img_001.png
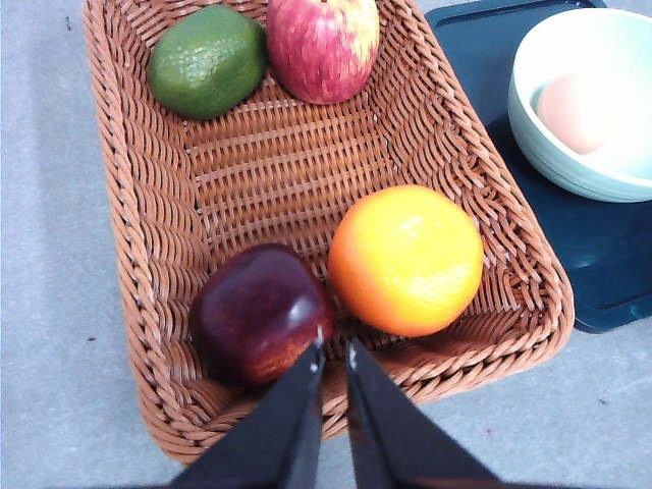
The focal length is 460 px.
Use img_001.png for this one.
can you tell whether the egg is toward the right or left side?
right

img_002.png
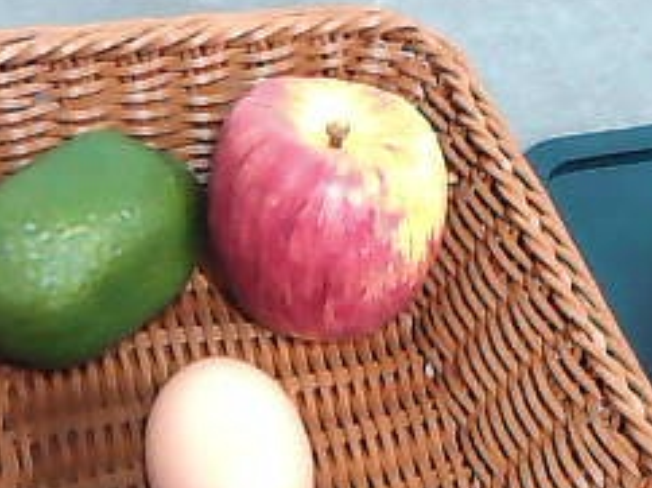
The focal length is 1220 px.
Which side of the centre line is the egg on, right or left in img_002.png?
left

